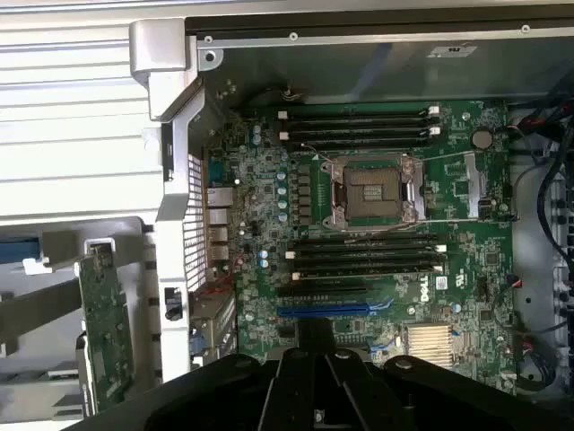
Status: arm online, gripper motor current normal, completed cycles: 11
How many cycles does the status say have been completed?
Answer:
11 cycles
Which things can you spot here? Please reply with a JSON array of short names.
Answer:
["green motherboard", "processor socket", "memory slots", "blue expansion slot", "ribbed heatsink", "round coin-like battery", "black cables", "metal computer case", "small green circuit board", "black gripper"]
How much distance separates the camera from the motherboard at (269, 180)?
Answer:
35.5cm
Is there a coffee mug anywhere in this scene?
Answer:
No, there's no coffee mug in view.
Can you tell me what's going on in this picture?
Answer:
A black gripper is positioned over an open metal computer case, with a green motherboard inside and a smaller circuit board off to the left.
